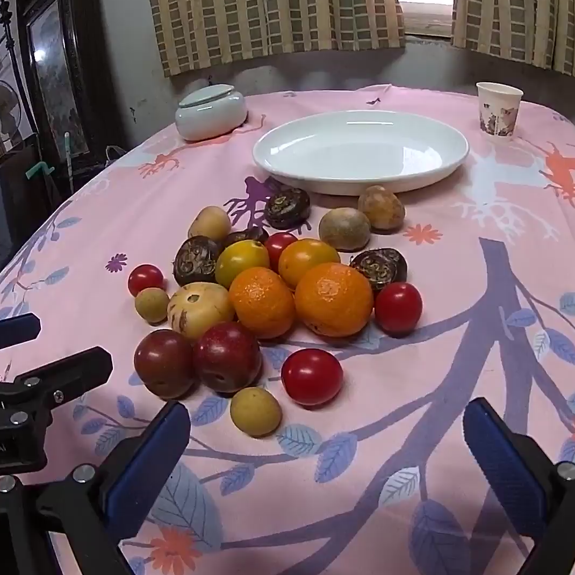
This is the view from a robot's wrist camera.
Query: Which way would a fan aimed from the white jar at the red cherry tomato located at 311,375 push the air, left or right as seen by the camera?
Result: right
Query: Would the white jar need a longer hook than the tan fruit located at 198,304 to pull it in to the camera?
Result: yes
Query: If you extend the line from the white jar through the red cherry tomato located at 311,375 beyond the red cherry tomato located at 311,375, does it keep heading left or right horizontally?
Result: right
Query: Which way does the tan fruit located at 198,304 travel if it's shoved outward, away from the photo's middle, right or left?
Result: left
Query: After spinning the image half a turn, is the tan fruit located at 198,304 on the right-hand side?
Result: yes
